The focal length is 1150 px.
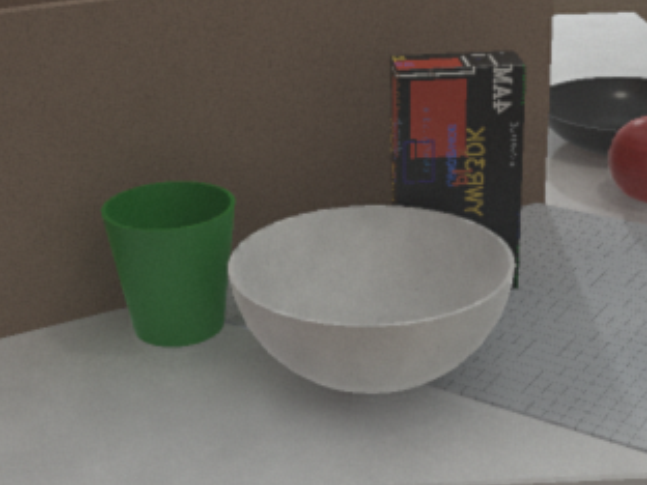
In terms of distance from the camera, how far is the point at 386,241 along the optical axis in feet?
2.61

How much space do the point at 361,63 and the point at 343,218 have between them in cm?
13.1

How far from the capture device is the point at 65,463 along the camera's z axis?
2.149ft

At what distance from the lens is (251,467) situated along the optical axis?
0.65 meters

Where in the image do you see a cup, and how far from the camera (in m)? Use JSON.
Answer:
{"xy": [173, 262], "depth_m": 0.733}

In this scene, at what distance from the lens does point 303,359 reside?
66.2cm

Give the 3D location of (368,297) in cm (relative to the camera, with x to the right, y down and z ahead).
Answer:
(3.1, 3.8, 79.0)

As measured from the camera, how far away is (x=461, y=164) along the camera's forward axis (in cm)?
78.7

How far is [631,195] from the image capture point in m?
0.96

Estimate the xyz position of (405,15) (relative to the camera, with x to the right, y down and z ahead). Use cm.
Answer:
(6.1, -16.9, 85.3)

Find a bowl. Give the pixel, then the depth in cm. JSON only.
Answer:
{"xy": [627, 104], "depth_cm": 117.0}

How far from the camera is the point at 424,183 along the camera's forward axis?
79.1cm

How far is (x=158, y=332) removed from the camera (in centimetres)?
76.4

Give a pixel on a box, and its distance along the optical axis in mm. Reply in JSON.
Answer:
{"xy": [461, 137], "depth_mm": 779}
